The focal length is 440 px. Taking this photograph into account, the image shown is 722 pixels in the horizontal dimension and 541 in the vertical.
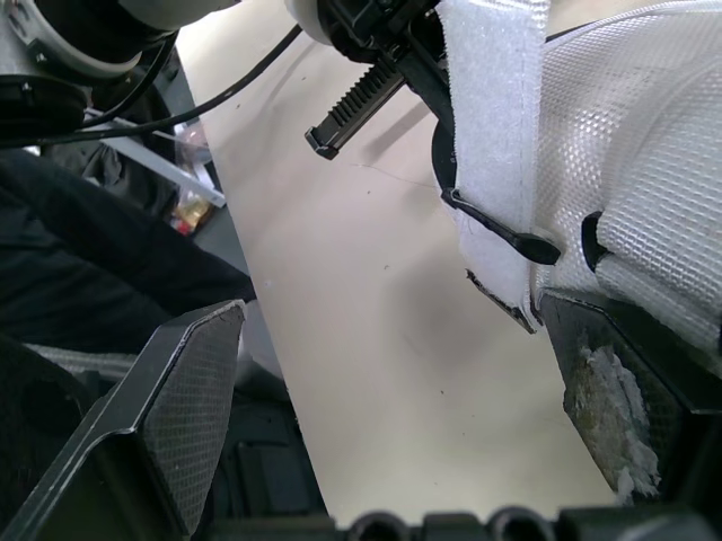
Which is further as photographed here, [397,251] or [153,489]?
[397,251]

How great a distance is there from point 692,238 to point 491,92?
0.039m

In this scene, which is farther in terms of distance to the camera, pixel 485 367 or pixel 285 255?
pixel 285 255

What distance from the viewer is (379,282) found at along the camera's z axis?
0.183 m

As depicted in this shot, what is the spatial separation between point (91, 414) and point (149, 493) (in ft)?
0.046

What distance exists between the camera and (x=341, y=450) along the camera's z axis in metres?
0.167

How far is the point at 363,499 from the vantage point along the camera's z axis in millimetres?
155

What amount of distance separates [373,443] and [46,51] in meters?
0.227

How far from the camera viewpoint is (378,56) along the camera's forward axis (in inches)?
6.16

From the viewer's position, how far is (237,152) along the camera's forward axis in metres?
0.278

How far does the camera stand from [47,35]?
19.7 cm

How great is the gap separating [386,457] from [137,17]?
219 mm

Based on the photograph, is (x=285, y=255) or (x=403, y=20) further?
(x=285, y=255)

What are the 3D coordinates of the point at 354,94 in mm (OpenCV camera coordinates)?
(-3, -66, 164)

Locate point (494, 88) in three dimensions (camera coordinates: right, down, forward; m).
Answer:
(0.022, -0.031, 0.075)

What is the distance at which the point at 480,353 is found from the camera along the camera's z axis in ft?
0.492

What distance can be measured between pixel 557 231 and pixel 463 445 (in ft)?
0.273

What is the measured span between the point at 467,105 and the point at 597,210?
0.031m

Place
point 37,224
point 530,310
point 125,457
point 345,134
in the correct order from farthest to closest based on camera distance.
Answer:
point 37,224 > point 345,134 > point 530,310 > point 125,457

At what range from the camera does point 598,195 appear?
3.22 inches

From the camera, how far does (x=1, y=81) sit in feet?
0.670

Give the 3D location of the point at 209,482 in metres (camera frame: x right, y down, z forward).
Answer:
(-0.027, 0.037, 0.077)

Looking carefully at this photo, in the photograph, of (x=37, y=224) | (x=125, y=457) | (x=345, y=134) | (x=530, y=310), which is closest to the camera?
(x=125, y=457)
